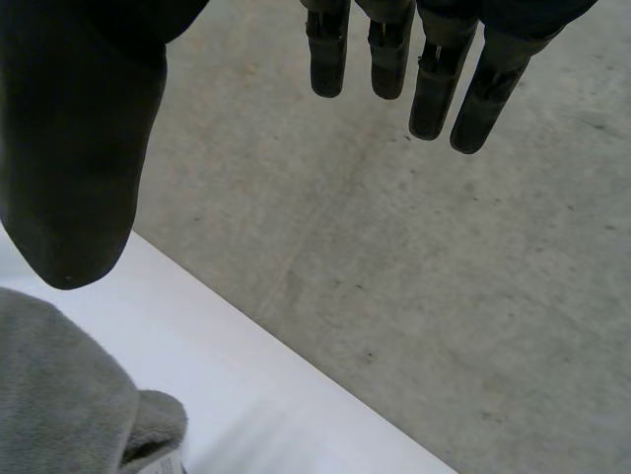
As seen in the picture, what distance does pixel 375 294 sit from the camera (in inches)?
26.00

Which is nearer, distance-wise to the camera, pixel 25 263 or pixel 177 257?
pixel 25 263

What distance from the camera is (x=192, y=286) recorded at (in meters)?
0.73

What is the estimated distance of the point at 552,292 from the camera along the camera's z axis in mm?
574

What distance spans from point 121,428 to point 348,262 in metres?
0.46

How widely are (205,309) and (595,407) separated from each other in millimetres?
624

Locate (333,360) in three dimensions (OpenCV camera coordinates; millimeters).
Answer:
(38, 224, 684)

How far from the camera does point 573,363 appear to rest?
1.861 ft

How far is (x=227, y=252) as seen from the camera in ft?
2.46

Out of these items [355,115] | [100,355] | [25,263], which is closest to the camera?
[100,355]

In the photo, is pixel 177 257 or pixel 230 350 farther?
pixel 177 257

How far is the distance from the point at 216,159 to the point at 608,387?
0.74 meters

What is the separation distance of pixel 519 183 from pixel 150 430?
57.4cm

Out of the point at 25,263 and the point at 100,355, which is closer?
the point at 100,355

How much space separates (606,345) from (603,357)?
19 millimetres

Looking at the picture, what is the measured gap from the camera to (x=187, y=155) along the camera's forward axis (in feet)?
2.55

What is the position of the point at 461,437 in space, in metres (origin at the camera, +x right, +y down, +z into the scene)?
(0.240, 0.327, 0.617)

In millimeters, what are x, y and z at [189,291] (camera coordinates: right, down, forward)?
(-223, 106, 708)

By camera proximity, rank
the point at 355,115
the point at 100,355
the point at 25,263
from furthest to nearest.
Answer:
the point at 355,115 > the point at 25,263 > the point at 100,355

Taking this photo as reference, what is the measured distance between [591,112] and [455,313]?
355 mm

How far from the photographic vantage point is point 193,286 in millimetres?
728

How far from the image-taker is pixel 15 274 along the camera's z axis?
52.7 cm

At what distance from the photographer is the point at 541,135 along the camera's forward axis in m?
0.58
